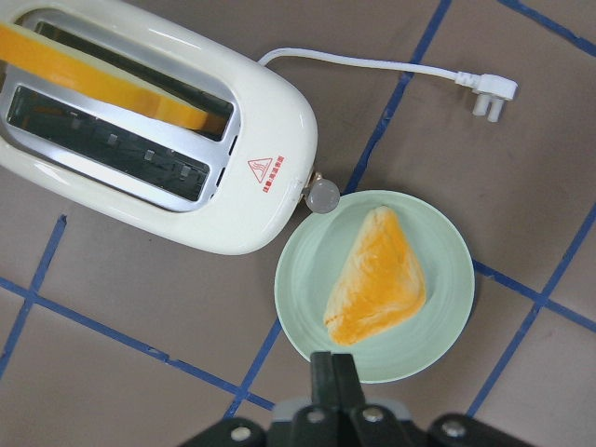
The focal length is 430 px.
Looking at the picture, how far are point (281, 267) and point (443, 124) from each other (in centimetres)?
21.4

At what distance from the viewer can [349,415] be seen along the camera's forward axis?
0.374 ft

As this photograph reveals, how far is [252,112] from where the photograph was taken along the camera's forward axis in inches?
10.61

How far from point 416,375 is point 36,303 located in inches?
16.23

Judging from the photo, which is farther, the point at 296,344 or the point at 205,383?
the point at 205,383

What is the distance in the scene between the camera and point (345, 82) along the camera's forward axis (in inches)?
16.43

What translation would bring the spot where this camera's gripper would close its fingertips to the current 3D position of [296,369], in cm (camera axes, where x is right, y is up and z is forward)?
(-1.8, -10.1, 30.6)

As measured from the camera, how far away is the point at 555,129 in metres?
0.428

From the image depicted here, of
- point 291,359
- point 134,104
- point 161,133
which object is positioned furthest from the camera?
point 291,359

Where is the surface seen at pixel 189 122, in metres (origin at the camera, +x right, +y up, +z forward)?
(-0.070, 0.060, 0.264)

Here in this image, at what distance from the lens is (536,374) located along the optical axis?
0.470 m

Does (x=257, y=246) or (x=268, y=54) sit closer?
(x=257, y=246)

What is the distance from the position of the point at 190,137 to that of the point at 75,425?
1.267 ft

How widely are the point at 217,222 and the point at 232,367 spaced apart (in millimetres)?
242

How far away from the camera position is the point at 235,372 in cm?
46.5

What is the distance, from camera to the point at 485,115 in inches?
16.70

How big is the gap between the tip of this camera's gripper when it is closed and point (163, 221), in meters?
0.168

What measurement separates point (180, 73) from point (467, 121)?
28.6 centimetres

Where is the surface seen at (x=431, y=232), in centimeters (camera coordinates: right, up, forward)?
(12.9, -1.2, 43.2)

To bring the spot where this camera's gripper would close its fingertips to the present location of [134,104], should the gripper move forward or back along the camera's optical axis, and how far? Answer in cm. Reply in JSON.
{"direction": "forward", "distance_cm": 5.8}

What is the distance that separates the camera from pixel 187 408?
471 millimetres

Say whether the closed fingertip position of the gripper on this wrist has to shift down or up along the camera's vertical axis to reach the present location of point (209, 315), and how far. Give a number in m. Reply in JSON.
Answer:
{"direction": "down", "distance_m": 0.040}

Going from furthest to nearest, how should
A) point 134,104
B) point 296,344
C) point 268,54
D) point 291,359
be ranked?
point 291,359 → point 296,344 → point 268,54 → point 134,104

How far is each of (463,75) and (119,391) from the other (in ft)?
1.577

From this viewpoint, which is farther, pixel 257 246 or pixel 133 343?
pixel 133 343

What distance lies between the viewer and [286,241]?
1.453 ft

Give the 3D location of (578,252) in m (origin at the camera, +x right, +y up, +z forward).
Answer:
(0.288, -0.034, 0.448)
